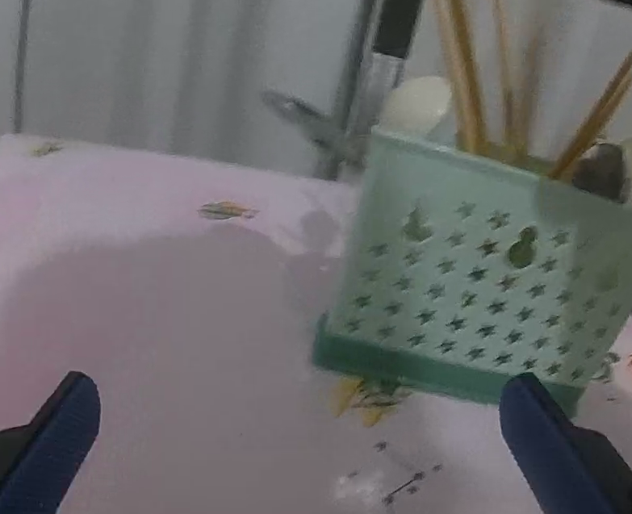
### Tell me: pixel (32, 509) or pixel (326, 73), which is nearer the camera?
pixel (32, 509)

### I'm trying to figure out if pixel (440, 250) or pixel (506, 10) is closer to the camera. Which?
pixel (440, 250)

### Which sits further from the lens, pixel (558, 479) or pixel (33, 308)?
pixel (33, 308)

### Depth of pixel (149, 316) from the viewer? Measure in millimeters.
roughly 285 millimeters

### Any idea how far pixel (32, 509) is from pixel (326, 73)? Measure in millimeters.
roughly 1117 millimeters

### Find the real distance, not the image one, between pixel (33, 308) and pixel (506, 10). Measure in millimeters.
roughly 1164 millimeters

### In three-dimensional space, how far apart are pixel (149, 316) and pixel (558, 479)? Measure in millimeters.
roughly 253 millimeters

